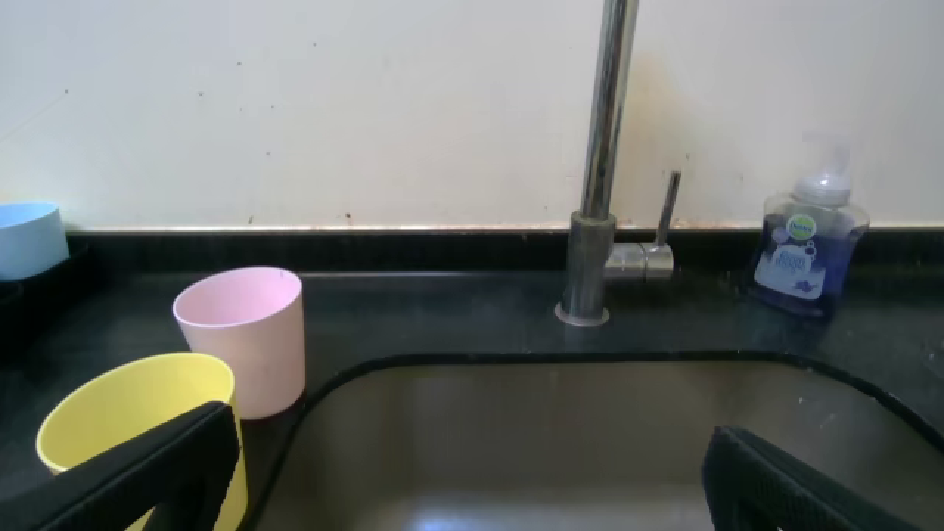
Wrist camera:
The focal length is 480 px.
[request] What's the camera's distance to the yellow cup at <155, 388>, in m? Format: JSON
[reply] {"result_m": 0.250}
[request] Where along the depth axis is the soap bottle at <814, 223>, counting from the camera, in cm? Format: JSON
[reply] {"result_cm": 41.9}
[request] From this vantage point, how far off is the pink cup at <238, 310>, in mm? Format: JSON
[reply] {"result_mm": 328}
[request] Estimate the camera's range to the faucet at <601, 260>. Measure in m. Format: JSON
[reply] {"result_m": 0.402}
